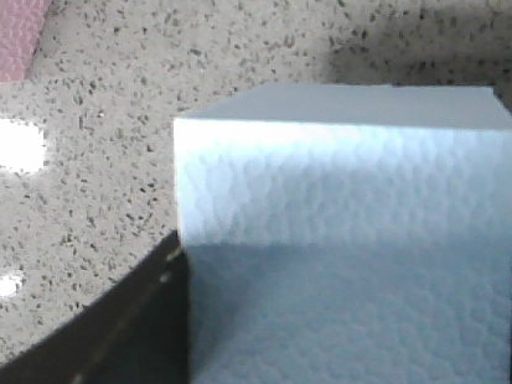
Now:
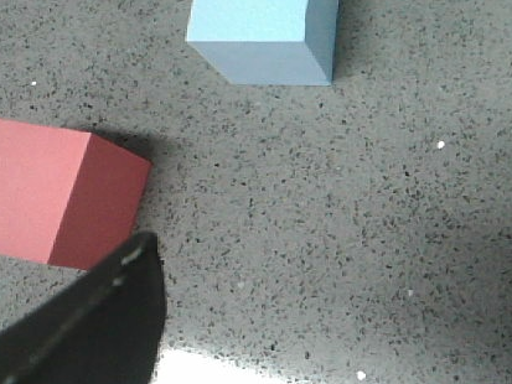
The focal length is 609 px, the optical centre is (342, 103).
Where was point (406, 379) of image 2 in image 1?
out of view
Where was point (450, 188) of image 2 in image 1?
out of view
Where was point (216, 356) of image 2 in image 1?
out of view
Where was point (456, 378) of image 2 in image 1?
out of view
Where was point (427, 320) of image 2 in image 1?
out of view
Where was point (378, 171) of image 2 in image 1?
out of view
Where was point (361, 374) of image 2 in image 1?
out of view
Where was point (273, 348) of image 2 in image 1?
out of view
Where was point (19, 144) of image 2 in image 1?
out of view
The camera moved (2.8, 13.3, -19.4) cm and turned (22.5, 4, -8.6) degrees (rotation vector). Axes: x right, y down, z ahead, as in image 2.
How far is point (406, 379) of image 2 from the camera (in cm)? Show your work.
Same point in image 1: out of view, so can't triangulate
Estimated depth ~ 28.4 cm
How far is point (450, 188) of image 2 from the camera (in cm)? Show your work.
Same point in image 1: out of view, so can't triangulate
Estimated depth ~ 30.8 cm
